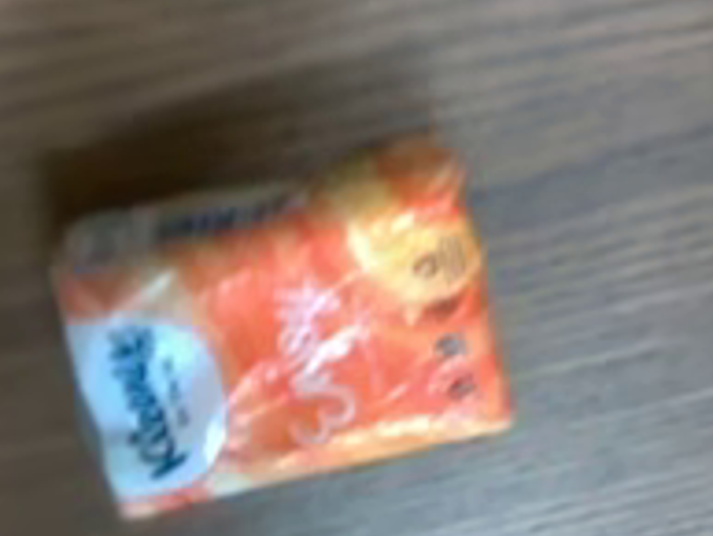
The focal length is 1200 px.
Distance, pixel <688, 116> to pixel <397, 264> (centimeters)? A rough figure will do.
Answer:
7 cm
Say the depth of pixel <688, 116>. Report lengths in centimeters. A rough figure will do.
Answer:
23 cm
What's the distance from my viewpoint to pixel <397, 264> (centimeters)? A rough figure will do.
Answer:
20 cm
Please compute the straight-line distance between pixel <611, 316> and pixel <533, 238>. Report lengths in centimeters. A rough figure will do.
Answer:
2 cm
